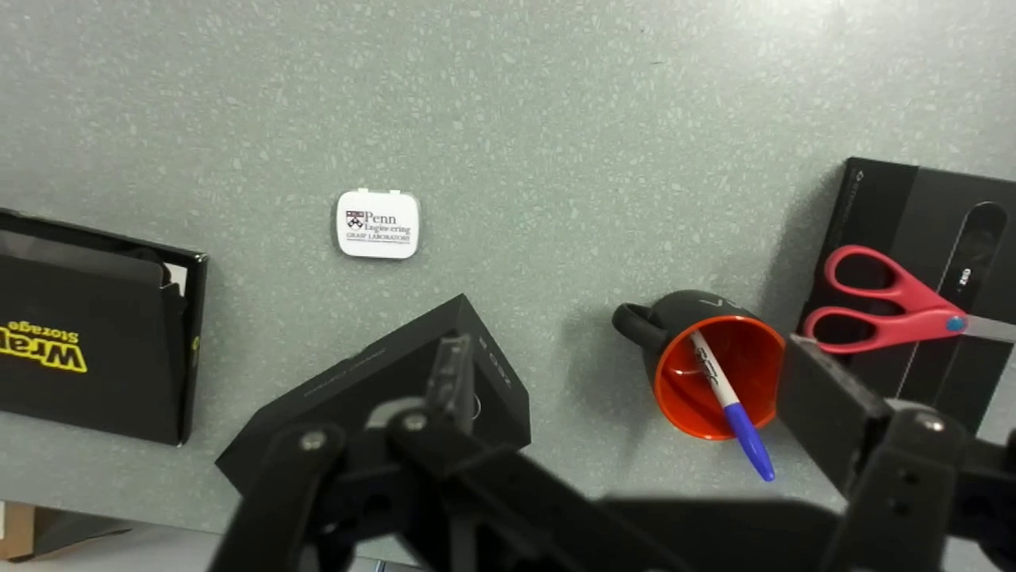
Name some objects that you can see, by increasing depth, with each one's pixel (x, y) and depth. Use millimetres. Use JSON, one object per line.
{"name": "black box", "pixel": [950, 231], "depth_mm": 361}
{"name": "red scissors", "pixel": [925, 314], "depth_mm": 365}
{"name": "blue marker", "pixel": [744, 429], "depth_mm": 382}
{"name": "black box", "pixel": [398, 365], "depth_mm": 391}
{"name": "black box", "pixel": [99, 330], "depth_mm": 416}
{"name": "black mug", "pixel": [749, 352], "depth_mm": 423}
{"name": "brown cardboard box", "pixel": [29, 532], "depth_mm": 527}

